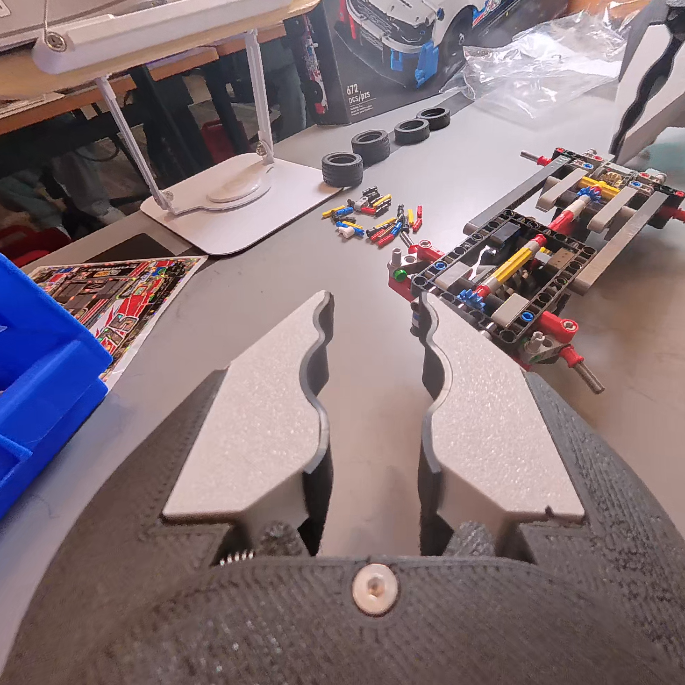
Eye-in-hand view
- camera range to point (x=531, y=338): 16 cm
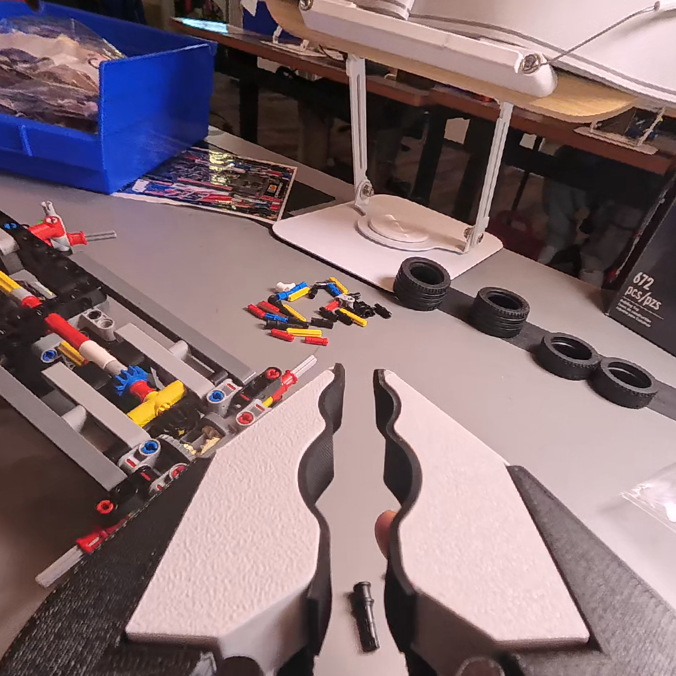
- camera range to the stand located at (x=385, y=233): 48 cm
